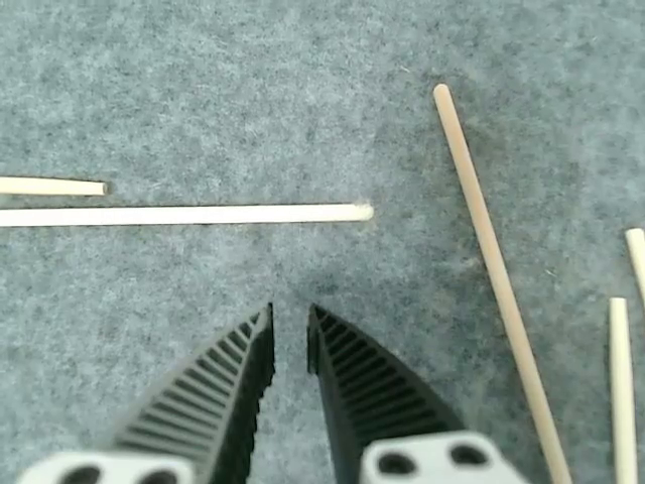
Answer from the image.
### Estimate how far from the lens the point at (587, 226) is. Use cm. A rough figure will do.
Roughly 18 cm from the viewpoint.

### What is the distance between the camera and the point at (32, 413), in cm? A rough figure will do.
Roughly 17 cm from the viewpoint.

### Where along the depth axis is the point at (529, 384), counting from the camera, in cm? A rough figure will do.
Estimated at 18 cm.

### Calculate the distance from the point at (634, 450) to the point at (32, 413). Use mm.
It comes to 228 mm.

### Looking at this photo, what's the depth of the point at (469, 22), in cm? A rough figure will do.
Somewhere near 19 cm.

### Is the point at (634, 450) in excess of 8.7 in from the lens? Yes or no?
no

